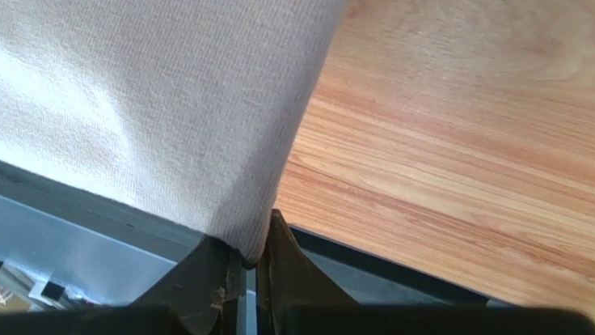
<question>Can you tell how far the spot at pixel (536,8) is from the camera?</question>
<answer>About 5.0 inches</answer>
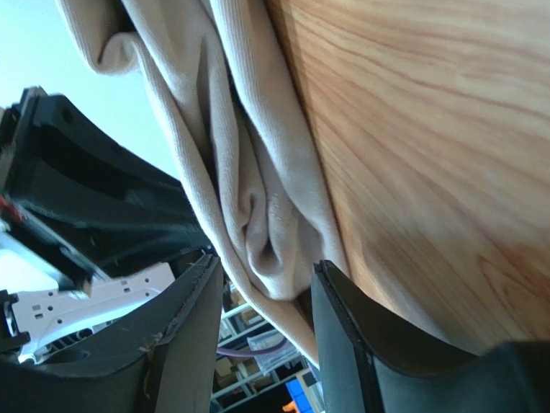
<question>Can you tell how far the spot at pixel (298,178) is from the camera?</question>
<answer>About 5.7 inches</answer>
